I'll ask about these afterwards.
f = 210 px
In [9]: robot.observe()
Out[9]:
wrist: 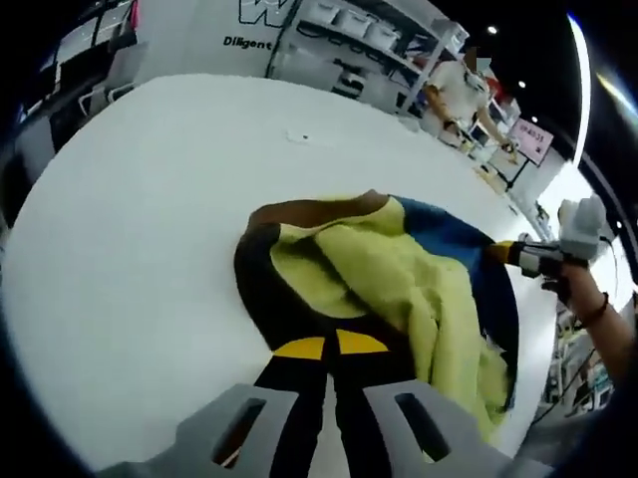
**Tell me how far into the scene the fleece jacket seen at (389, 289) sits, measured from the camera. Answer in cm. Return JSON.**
{"estimate_cm": 13.5}

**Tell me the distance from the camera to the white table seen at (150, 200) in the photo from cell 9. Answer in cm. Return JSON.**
{"estimate_cm": 14.4}

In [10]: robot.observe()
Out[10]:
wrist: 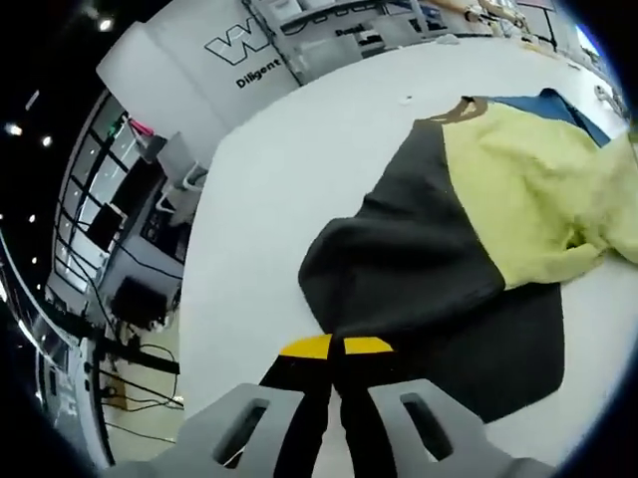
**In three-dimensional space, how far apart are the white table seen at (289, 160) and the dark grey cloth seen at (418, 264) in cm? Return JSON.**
{"estimate_cm": 27.3}

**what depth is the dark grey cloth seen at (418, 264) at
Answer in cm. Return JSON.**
{"estimate_cm": 13.3}

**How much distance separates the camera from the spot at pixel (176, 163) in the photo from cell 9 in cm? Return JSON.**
{"estimate_cm": 18.3}

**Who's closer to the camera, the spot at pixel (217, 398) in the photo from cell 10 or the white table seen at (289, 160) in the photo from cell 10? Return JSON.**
{"estimate": "spot at pixel (217, 398) in the photo from cell 10"}

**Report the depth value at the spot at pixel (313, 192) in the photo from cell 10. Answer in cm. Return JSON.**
{"estimate_cm": 24.8}

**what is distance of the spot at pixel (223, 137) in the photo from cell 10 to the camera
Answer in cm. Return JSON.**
{"estimate_cm": 201.0}

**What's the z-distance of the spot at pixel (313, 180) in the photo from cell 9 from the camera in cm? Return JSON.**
{"estimate_cm": 24.4}

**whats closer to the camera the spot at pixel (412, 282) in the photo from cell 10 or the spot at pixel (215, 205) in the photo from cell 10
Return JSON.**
{"estimate": "spot at pixel (412, 282) in the photo from cell 10"}

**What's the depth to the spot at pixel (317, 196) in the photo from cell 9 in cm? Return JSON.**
{"estimate_cm": 22.4}

